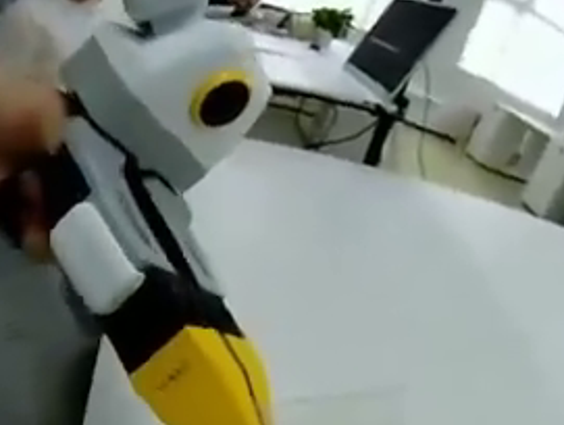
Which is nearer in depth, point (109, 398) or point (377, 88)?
point (109, 398)
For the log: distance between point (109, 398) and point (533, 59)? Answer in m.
about 5.481 m
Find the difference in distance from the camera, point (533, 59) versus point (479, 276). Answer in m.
about 3.837 m
